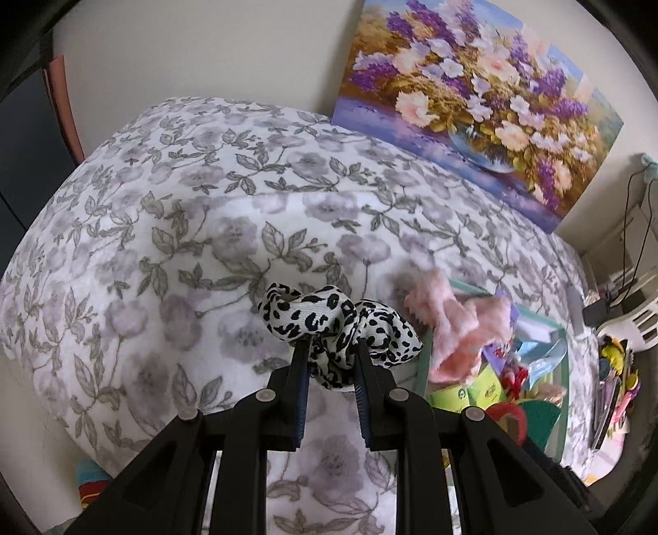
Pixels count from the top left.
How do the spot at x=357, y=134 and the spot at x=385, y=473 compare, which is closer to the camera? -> spot at x=385, y=473
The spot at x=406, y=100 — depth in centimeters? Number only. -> 37.0
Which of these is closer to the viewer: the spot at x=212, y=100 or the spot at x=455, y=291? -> spot at x=455, y=291
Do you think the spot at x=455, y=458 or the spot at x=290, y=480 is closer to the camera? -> spot at x=455, y=458
